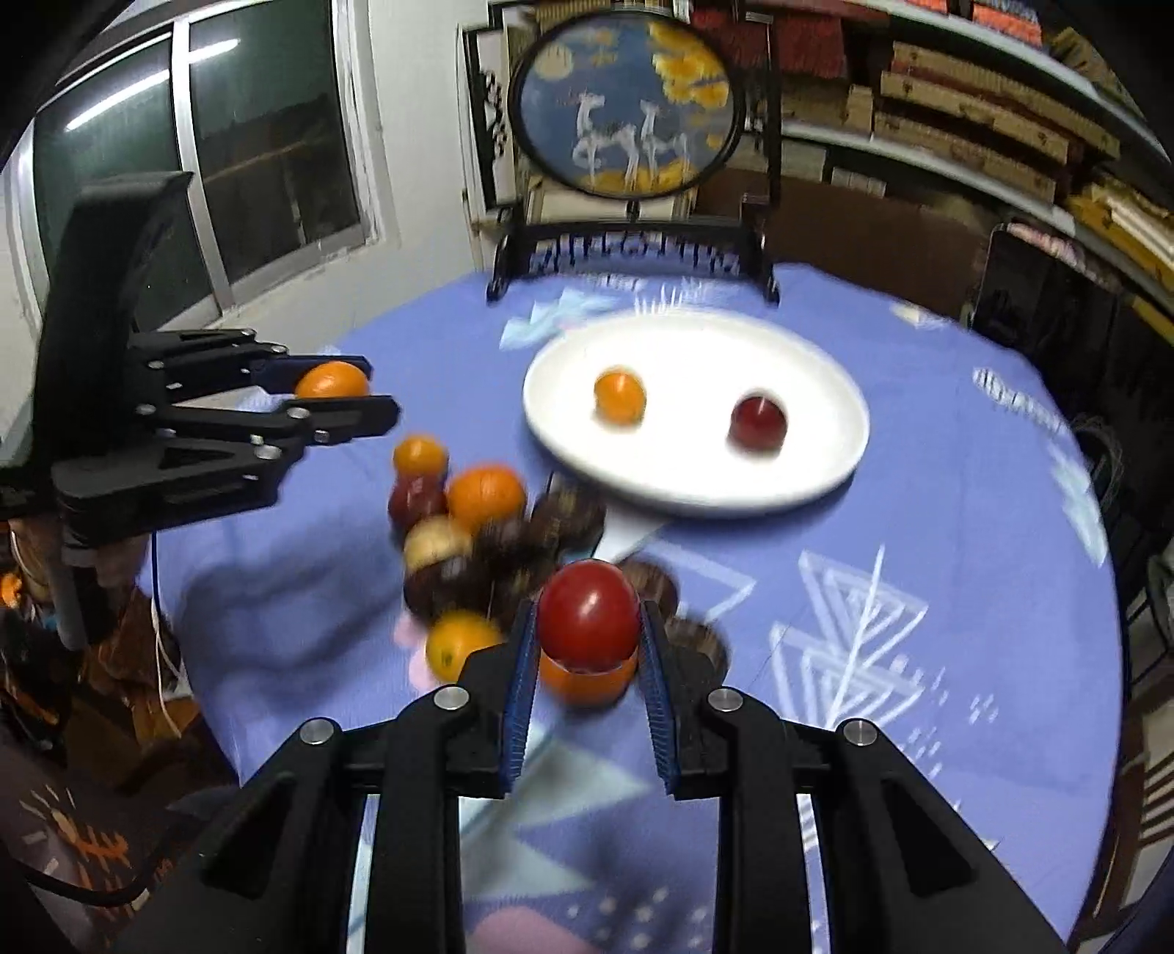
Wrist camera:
(1) Would a ruler show the glossy red tomato-like fruit near (588,607) as wider than 1.4 in?
Solution: No
(2) As seen in the photo, which lies farther from the camera: the dark red round fruit near (756,422) or the blue patterned cloth near (943,601)?
Solution: dark red round fruit
(3) Distance of the dark red round fruit near (756,422) relative to the small oval orange fruit near (336,379)? Report lengths in inches. Just the number.
Solution: 9.5
(4) camera to the small oval orange fruit near (336,379) distance pls
Report lengths in inches. Just the number.
Solution: 6.4
